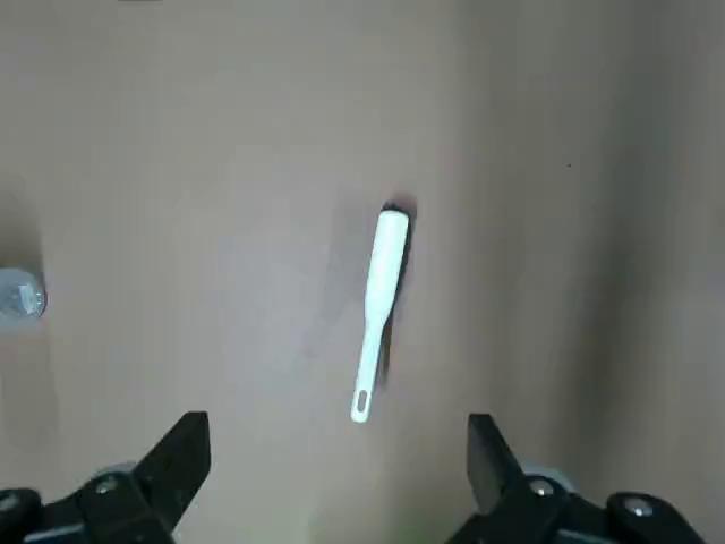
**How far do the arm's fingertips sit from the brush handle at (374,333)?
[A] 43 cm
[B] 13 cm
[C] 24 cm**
A

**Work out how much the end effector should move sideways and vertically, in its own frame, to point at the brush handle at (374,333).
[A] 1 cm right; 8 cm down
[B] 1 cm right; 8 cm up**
A

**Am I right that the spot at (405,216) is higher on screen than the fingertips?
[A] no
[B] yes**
B

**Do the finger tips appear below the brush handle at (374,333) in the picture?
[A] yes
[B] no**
A

